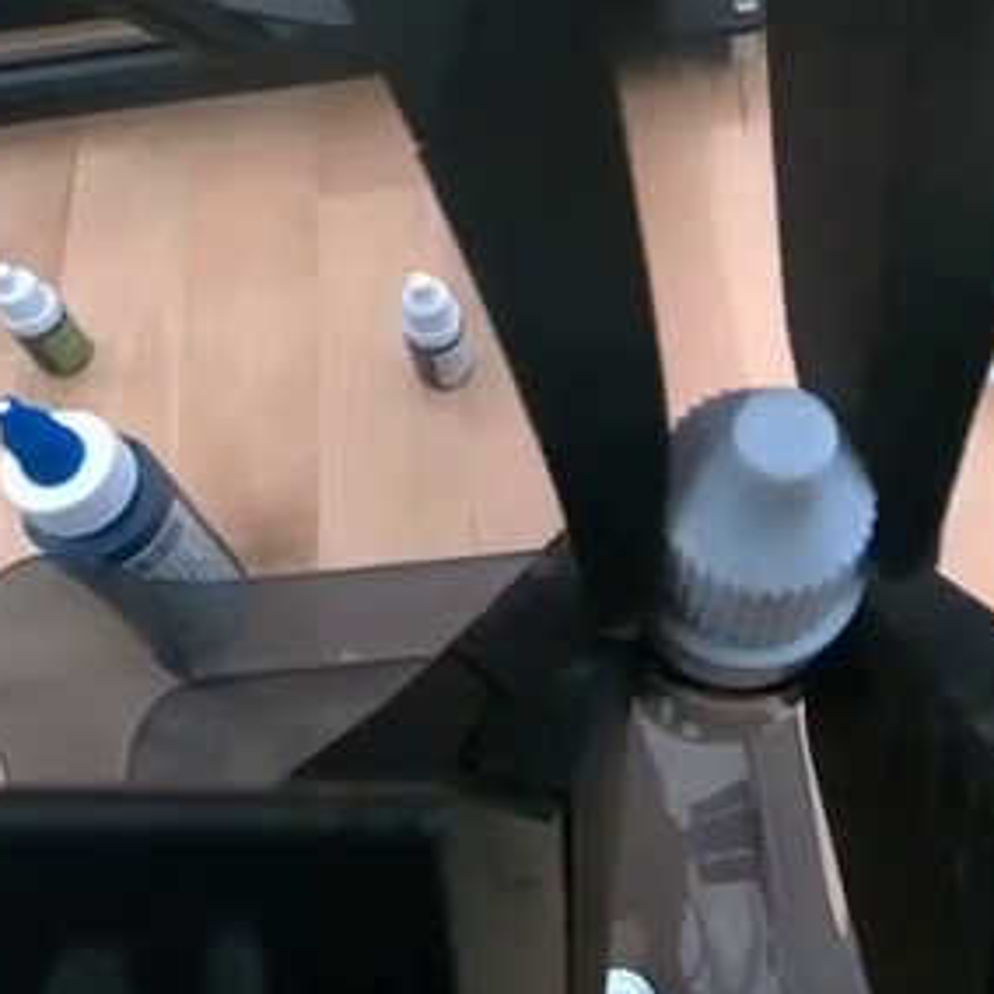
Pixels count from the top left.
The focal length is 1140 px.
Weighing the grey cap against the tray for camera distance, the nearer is the grey cap.
